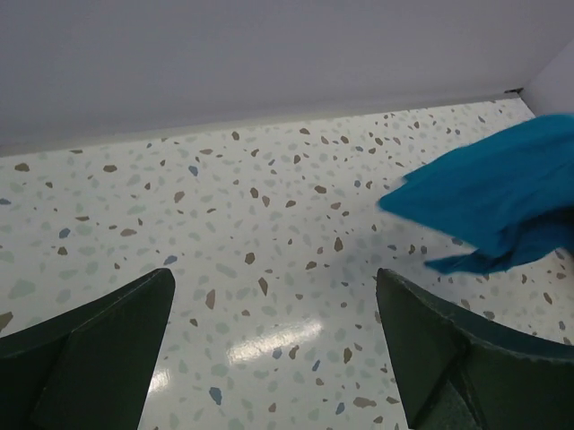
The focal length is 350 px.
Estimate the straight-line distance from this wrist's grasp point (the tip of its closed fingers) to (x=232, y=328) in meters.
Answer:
0.338

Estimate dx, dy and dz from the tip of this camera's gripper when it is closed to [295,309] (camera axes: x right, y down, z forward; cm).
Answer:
(1.2, 10.3, 33.7)

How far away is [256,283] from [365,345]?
6.80 inches

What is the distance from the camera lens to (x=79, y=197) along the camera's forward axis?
1.630 ft

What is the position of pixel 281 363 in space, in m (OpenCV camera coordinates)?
(-0.015, 0.187, 0.448)

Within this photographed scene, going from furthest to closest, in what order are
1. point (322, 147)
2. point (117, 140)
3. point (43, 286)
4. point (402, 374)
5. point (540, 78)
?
point (540, 78) > point (322, 147) > point (117, 140) > point (43, 286) > point (402, 374)

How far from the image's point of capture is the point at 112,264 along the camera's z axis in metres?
0.462

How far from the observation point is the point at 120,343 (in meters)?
0.101

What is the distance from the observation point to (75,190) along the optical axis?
50.1 centimetres

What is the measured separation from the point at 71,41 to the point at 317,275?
444 mm

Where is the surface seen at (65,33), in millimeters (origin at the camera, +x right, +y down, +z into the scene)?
(-275, -223, 419)

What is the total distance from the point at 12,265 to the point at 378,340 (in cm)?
48.9

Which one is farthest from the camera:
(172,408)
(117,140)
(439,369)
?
(117,140)

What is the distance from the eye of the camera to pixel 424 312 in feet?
0.318

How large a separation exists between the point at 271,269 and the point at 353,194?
0.201 meters

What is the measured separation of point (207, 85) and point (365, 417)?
528 millimetres

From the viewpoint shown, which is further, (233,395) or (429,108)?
(429,108)

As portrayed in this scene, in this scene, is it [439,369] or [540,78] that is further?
[540,78]

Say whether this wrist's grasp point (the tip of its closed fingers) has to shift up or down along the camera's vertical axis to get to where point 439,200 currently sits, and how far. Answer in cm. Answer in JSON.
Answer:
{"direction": "up", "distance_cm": 4.1}

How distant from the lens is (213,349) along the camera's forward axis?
0.439m

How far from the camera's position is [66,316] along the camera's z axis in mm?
92

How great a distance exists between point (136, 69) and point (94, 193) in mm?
187

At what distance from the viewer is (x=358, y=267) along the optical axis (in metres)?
0.537

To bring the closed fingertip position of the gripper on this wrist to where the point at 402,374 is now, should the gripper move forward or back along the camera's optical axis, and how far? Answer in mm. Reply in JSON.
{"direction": "back", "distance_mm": 33}

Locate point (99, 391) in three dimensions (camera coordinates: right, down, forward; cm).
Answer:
(-5.0, 4.5, 9.0)

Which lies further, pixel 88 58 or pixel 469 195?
pixel 88 58

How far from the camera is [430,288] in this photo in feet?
1.790
